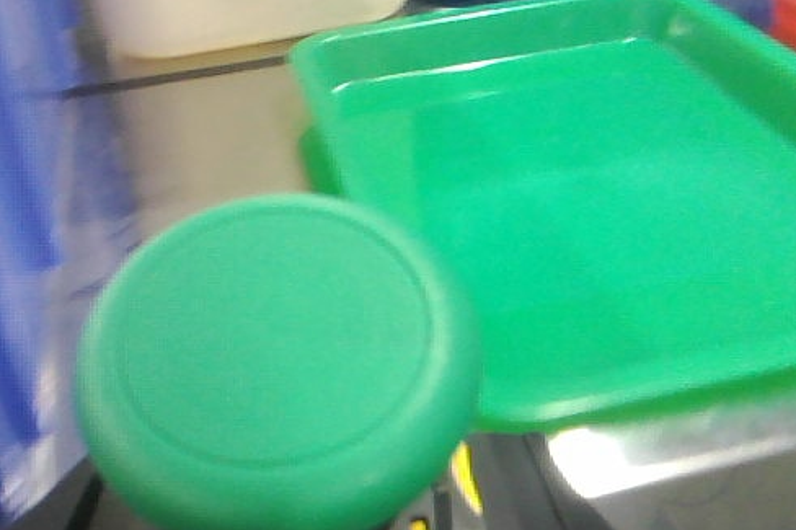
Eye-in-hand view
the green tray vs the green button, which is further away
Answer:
green tray
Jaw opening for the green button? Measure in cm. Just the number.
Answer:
3.6
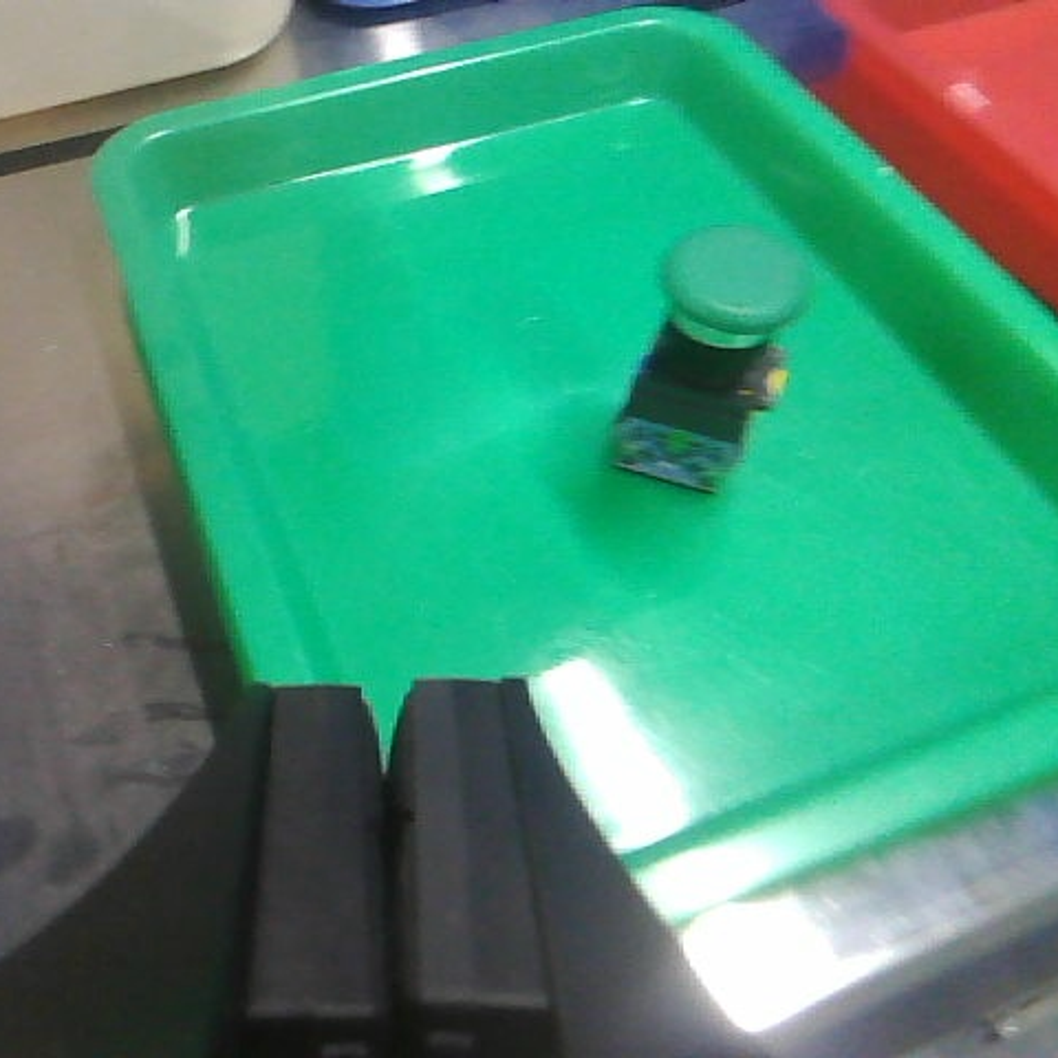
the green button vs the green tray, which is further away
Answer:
green tray
